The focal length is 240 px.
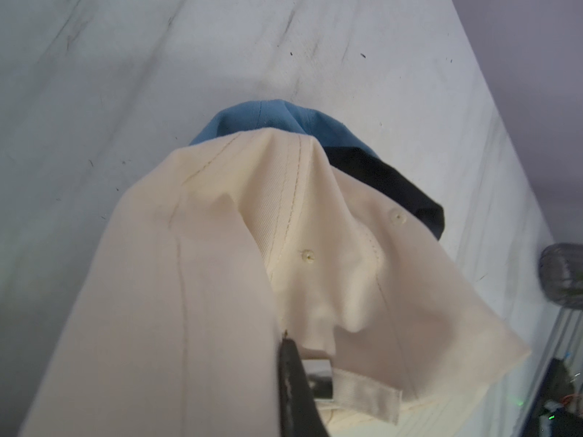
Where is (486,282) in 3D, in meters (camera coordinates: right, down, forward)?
(0.286, 0.087, 0.377)

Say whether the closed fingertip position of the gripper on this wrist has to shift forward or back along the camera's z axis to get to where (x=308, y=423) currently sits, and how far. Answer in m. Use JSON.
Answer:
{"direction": "back", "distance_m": 0.035}

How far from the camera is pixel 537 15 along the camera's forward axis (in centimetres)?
39.2

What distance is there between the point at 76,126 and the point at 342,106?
24.3 centimetres

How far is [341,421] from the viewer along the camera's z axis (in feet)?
0.468

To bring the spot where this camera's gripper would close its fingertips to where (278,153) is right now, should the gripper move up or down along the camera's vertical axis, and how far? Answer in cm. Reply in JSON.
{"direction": "up", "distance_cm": 7.9}

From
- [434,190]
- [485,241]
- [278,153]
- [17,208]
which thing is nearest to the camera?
[278,153]

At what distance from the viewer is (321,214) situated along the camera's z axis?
0.135 m

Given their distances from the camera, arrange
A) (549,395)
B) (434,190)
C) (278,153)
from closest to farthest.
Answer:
(278,153) < (434,190) < (549,395)

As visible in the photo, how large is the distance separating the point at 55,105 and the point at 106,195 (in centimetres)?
6.6

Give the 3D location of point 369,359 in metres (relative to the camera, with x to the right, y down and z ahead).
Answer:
(0.043, 0.074, 0.140)

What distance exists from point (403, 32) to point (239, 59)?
0.246 meters

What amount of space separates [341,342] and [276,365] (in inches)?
3.16

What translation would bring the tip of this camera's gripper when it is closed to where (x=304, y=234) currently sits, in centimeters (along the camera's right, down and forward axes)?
(1.2, -4.1, 4.6)

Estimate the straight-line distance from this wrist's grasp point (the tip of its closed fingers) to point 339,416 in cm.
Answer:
7.8

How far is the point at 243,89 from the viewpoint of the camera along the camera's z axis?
0.734 feet

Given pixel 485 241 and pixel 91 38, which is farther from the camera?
pixel 485 241

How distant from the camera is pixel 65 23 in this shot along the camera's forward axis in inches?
6.49

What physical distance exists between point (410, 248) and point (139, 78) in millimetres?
222

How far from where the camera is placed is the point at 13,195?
147 mm

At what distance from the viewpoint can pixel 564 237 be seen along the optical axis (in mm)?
524

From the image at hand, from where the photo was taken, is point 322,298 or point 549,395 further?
point 549,395

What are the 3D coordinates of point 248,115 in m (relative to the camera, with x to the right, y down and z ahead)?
(-0.031, -0.069, 0.172)

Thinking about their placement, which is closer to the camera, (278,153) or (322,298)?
(278,153)

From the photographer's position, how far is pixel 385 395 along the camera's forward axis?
0.436 feet

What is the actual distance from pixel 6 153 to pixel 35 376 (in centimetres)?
13.4

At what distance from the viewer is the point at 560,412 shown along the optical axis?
397mm
